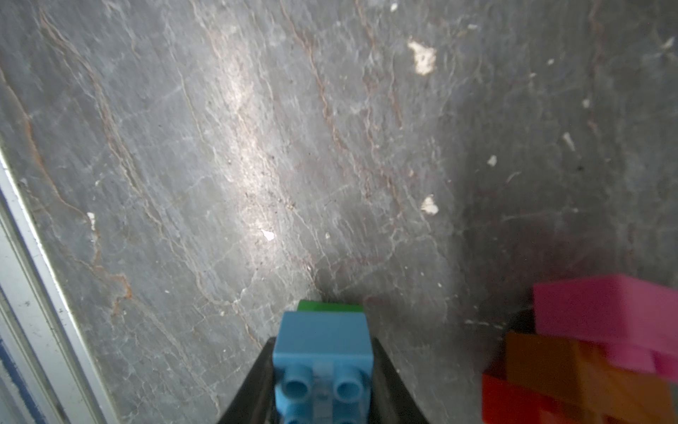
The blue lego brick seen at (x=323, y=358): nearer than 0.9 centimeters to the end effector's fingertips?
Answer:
no
